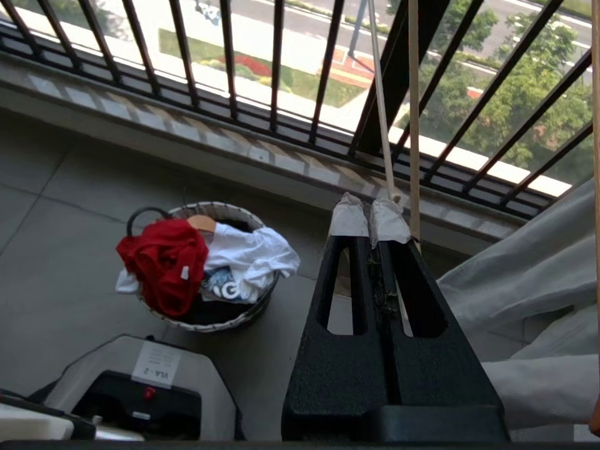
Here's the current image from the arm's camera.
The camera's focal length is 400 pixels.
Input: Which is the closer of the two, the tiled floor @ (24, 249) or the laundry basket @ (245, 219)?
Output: The laundry basket.
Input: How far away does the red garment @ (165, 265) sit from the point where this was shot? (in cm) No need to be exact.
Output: 102 centimeters.
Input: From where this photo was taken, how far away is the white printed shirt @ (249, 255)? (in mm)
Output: 1083 millimeters.
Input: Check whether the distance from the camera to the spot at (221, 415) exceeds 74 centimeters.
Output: Yes.
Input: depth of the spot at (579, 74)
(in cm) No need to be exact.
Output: 77 centimeters.
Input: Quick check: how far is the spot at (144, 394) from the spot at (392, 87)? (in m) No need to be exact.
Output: 0.98 meters.
